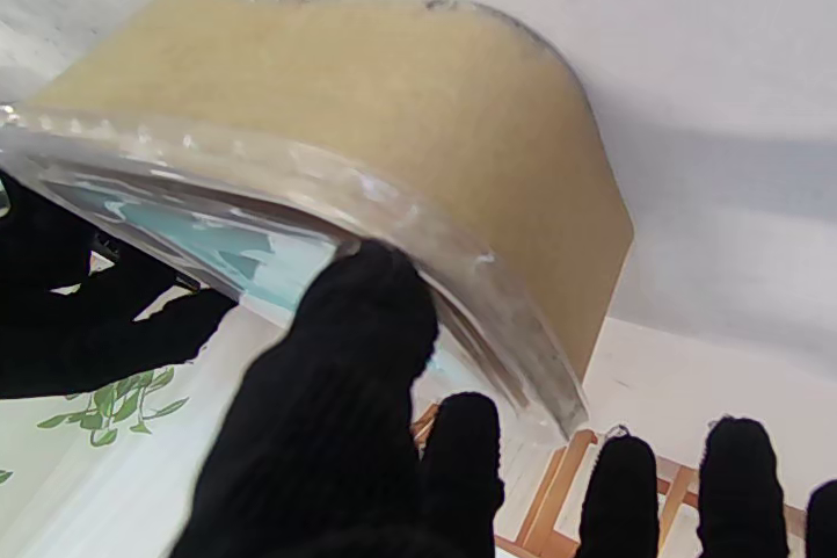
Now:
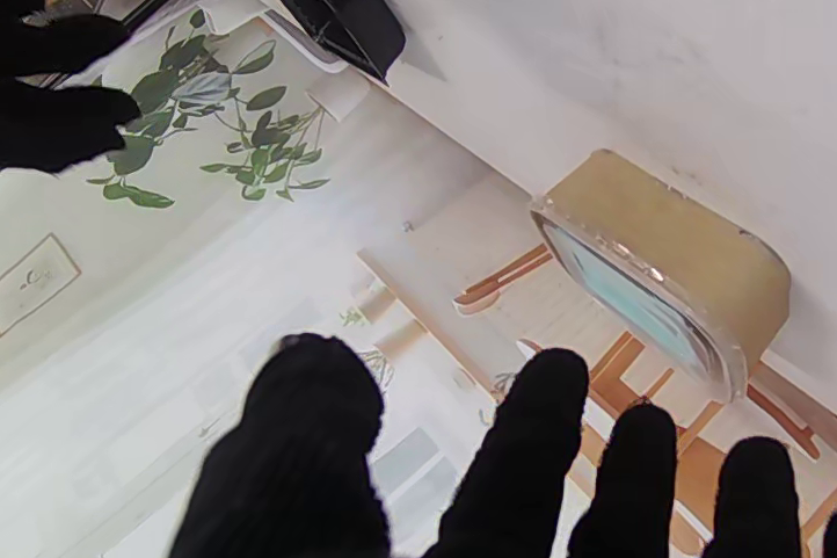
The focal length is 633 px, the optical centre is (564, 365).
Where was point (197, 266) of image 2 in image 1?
[49, 540]
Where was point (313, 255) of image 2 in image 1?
[183, 489]
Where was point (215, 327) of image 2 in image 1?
out of view
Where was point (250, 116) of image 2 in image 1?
hidden
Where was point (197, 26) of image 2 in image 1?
hidden
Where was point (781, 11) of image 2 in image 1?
hidden
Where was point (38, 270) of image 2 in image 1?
out of view
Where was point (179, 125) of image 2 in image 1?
hidden
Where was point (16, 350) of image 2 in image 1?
out of view
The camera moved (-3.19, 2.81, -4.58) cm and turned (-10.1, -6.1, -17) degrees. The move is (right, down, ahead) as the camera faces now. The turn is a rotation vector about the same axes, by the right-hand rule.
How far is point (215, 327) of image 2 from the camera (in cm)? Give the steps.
In image 1: out of view, so can't triangulate
Depth: about 70.7 cm
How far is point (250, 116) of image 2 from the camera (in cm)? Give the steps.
In image 1: hidden, so can't triangulate
Depth: about 83.6 cm
